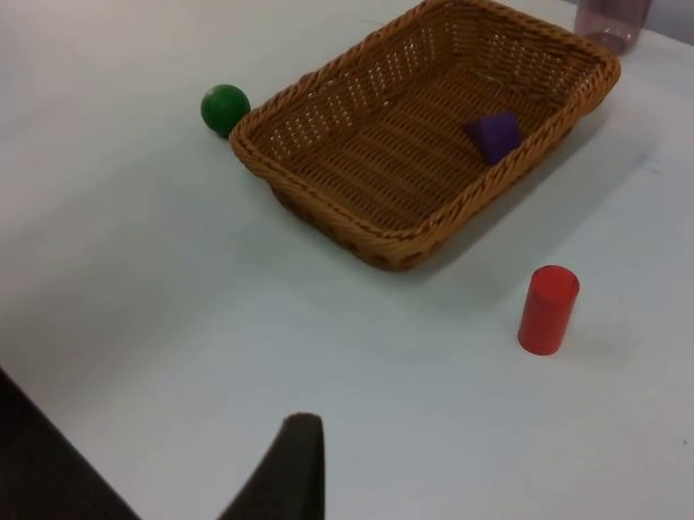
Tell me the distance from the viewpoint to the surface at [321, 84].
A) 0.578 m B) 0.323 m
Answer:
A)
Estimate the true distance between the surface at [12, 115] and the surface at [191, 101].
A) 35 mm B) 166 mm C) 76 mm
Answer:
B)
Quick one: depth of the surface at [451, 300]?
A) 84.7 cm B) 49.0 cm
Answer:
B)
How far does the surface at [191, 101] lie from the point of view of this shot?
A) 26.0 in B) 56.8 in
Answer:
A)
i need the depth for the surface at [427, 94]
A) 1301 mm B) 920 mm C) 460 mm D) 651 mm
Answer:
D)
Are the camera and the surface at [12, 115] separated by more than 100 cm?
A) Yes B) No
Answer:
B)
